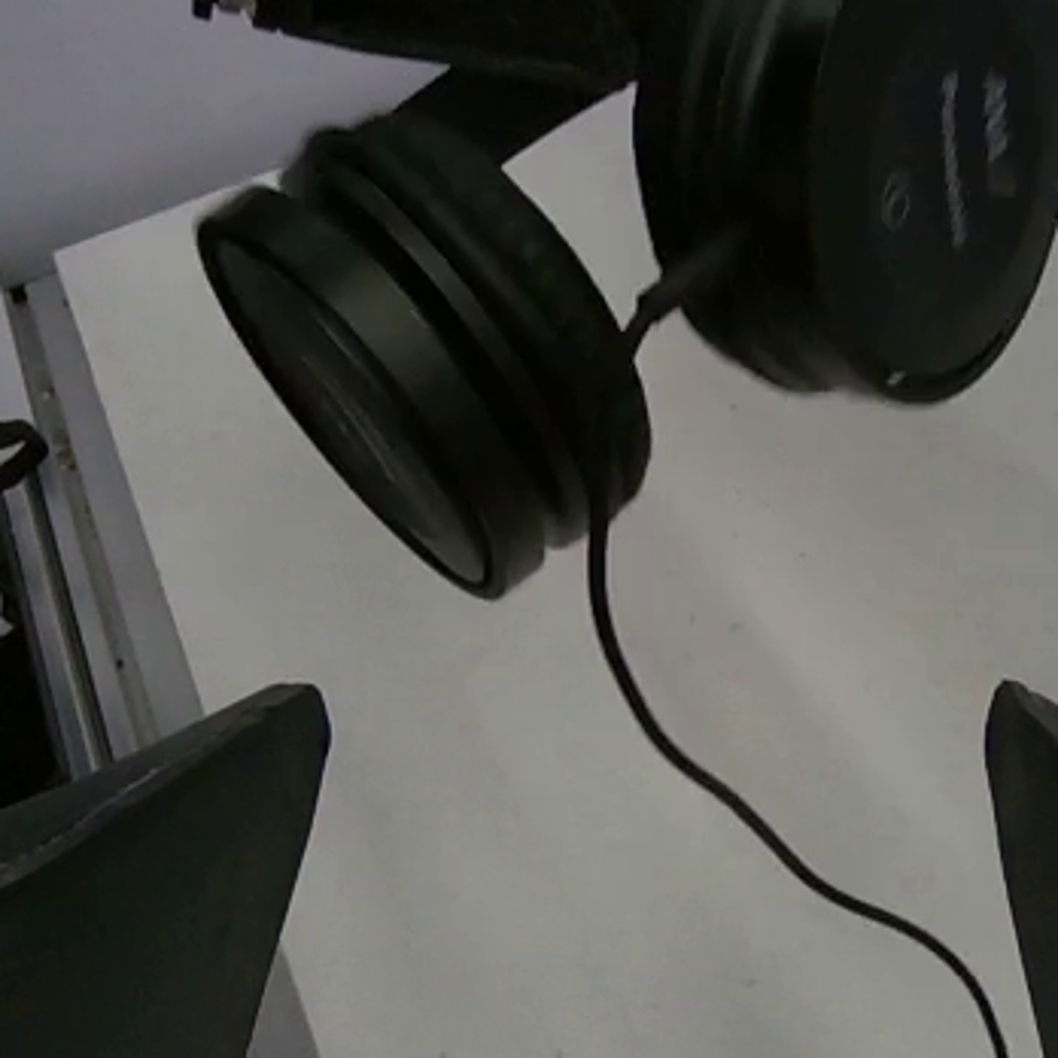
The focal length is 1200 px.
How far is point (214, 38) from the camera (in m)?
0.688
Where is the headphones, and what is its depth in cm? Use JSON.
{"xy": [861, 47], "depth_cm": 14.6}
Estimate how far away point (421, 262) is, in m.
0.153
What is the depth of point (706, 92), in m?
0.150
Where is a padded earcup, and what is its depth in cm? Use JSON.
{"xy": [490, 229], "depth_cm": 15.7}
